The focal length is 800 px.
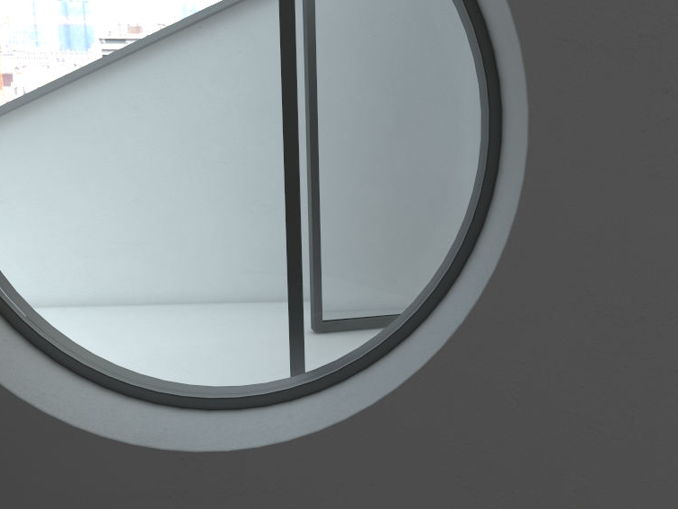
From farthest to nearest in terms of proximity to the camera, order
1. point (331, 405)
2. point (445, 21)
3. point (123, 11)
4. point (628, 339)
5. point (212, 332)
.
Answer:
point (445, 21), point (123, 11), point (212, 332), point (331, 405), point (628, 339)

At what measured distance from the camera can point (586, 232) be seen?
5.90 feet

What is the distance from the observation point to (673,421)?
73.6 inches

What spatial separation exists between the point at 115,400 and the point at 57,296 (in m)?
20.4

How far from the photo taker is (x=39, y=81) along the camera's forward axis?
31.4 metres

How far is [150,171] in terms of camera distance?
2174 centimetres

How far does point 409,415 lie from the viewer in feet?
6.08

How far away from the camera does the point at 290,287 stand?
65.0 ft

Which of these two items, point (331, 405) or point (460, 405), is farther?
point (331, 405)

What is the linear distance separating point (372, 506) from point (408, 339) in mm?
433

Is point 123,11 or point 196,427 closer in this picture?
point 196,427

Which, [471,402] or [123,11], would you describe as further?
[123,11]

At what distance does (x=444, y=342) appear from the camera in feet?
6.01

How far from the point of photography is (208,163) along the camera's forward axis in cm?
2196

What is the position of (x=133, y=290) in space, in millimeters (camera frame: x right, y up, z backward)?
(-5622, -983, -21700)

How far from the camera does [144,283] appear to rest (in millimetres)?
21762

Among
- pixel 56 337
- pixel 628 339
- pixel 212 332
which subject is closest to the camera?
pixel 628 339

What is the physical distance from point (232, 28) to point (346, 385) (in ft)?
67.8

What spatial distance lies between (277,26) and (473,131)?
2818 centimetres

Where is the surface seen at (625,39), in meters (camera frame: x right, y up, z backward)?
(0.62, 0.47, -1.74)

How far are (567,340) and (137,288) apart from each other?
20.8m

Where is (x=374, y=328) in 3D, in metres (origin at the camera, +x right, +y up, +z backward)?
(1.73, -3.56, -38.39)

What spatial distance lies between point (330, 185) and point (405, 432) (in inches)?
1857
